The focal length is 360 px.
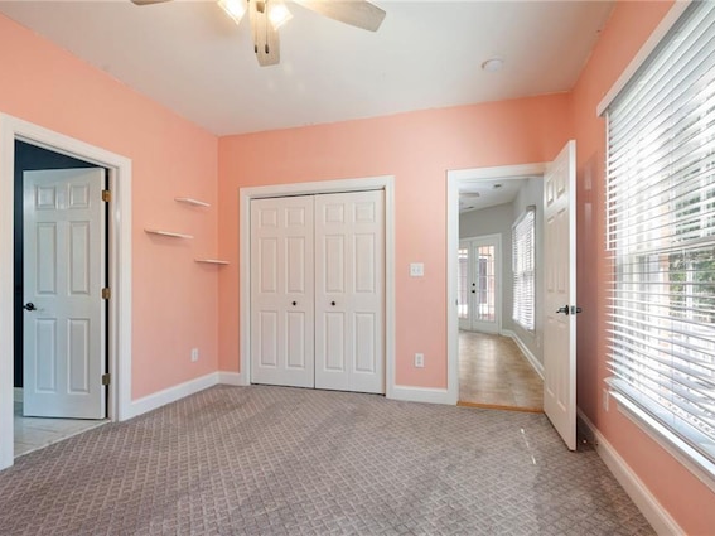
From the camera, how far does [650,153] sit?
1677 mm

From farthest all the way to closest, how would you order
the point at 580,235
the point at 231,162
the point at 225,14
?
the point at 231,162 > the point at 580,235 > the point at 225,14

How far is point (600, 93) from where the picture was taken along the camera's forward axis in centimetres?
227

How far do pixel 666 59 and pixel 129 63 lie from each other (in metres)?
3.22

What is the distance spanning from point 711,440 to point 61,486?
3020 mm

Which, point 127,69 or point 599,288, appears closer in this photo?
point 599,288

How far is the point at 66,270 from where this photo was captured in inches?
113

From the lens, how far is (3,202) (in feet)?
6.90

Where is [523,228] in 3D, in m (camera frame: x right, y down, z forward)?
(2.64, -0.62, 5.67)

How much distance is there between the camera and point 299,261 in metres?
3.73

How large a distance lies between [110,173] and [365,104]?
2.20 meters

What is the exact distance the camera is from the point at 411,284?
3346 mm

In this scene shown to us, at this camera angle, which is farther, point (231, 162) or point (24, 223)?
point (231, 162)

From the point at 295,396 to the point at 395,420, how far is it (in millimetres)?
1068

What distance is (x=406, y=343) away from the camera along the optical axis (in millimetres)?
3350

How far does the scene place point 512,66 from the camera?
8.61ft

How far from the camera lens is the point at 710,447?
1.30 metres

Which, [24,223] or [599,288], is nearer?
[599,288]

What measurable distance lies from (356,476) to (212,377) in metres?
2.35

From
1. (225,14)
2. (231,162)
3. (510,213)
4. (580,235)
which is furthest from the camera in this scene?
(510,213)

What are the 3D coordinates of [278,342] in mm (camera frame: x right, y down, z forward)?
(-844, 792, 3785)

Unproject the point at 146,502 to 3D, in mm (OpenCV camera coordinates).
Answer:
(-1059, 1180, 1787)

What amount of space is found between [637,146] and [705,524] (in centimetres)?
161
